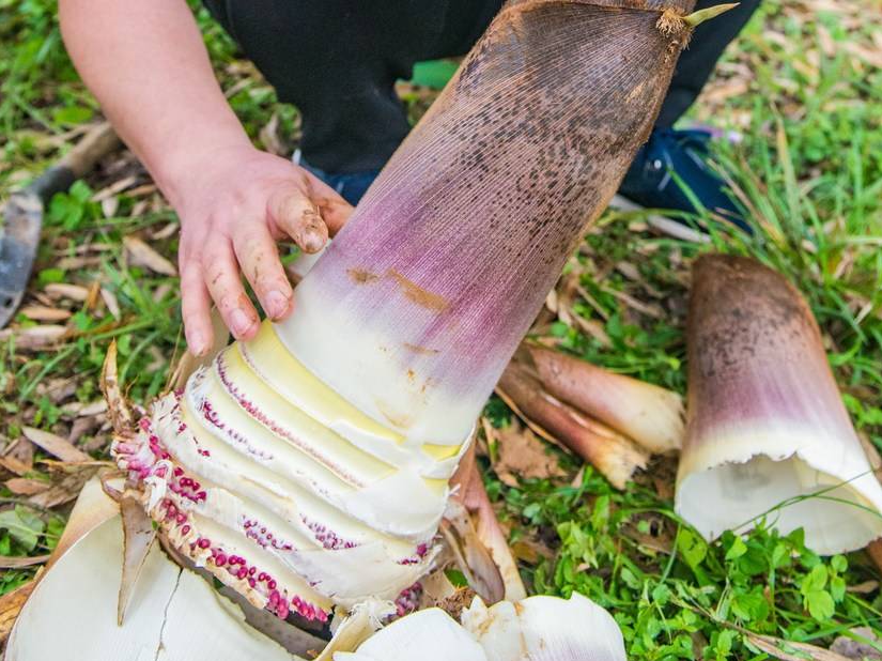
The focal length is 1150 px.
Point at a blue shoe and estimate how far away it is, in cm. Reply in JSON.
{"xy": [678, 175], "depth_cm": 100.4}
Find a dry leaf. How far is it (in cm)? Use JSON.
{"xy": [806, 656], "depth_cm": 73.0}
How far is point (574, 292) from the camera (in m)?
0.958
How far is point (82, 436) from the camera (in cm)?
83.2
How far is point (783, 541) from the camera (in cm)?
77.3
